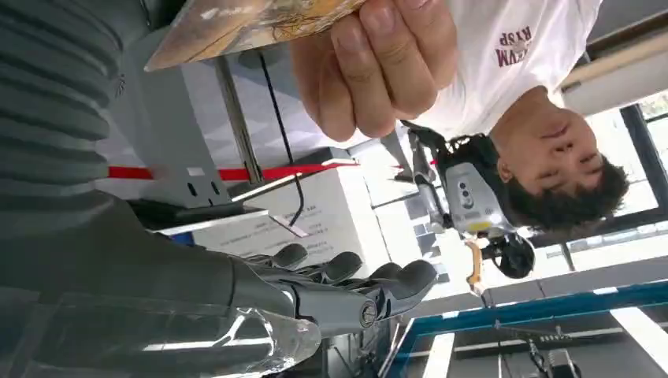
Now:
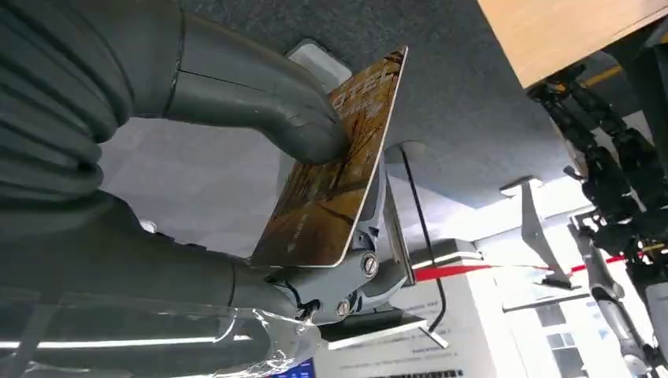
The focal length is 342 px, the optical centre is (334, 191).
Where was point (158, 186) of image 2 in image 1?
out of view
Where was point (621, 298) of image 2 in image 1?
[433, 181]
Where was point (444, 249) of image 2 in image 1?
[321, 157]
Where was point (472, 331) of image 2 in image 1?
[345, 227]
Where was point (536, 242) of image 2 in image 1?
[391, 144]
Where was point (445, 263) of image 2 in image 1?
[322, 170]
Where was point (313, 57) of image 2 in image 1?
out of view
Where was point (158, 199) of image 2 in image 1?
out of view
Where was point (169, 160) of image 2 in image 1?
out of view
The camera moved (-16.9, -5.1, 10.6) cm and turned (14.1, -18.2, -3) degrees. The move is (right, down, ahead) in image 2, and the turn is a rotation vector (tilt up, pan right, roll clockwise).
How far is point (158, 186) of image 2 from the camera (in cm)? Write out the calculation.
In image 1: out of view, so can't triangulate
Depth by eye: about 214.8 cm
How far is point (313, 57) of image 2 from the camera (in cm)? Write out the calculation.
In image 1: out of view, so can't triangulate
Depth by eye: about 134.2 cm
